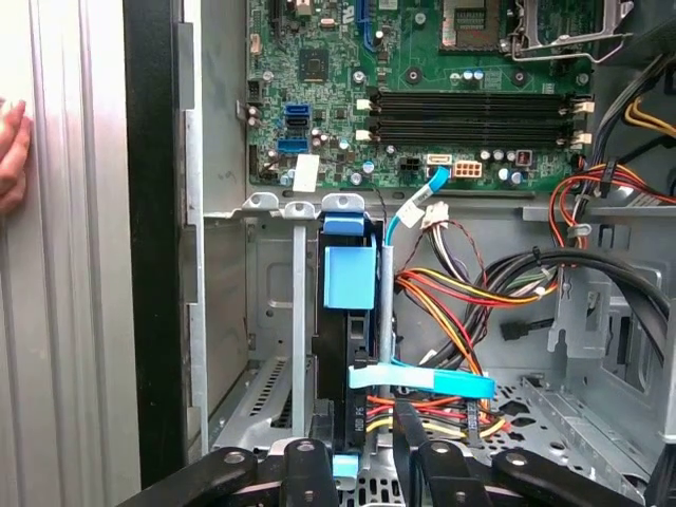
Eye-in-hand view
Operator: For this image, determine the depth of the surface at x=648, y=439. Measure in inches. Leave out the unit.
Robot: 9.0
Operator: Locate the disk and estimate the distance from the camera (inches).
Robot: x=349, y=277, 6.9 inches
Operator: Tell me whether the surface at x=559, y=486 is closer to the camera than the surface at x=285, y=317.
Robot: yes
